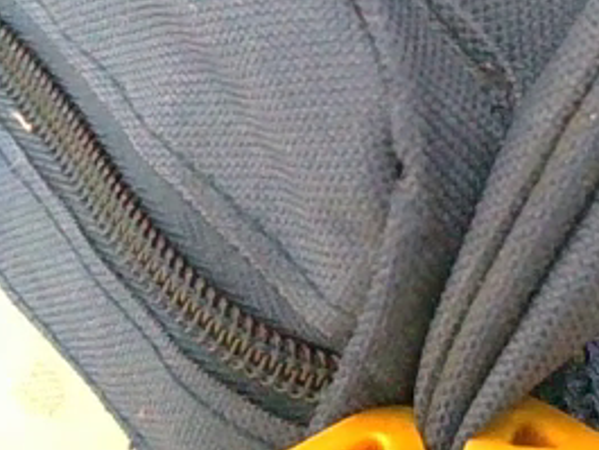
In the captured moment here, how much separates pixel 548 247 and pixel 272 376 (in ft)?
0.130

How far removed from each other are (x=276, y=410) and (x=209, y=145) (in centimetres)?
3.1

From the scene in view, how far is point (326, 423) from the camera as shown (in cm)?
9.5

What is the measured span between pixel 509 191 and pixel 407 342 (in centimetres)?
2.2

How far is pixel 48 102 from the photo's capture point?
11.5 centimetres

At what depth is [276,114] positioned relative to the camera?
0.092m

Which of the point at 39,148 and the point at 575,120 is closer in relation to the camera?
the point at 575,120

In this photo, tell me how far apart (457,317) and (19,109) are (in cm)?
6.9

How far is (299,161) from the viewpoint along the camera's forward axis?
0.092m

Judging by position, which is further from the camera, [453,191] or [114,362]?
[114,362]

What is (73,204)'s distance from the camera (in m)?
0.116

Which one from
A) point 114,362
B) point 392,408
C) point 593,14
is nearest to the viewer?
point 593,14

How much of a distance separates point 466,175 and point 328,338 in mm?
24

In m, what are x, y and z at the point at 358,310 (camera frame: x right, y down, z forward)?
(0.006, 0.009, 0.093)

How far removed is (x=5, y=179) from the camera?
124 mm

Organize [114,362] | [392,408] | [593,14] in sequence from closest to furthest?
[593,14] → [392,408] → [114,362]

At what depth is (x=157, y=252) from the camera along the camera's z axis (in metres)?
0.108

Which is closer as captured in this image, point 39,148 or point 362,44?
point 362,44

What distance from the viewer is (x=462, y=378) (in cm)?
8.1

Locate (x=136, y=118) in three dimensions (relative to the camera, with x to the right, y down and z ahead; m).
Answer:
(-0.018, -0.012, 0.104)

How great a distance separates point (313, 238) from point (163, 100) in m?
0.024

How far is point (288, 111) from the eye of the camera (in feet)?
0.299

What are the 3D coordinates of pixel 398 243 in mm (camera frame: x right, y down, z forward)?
(10, 2, 86)
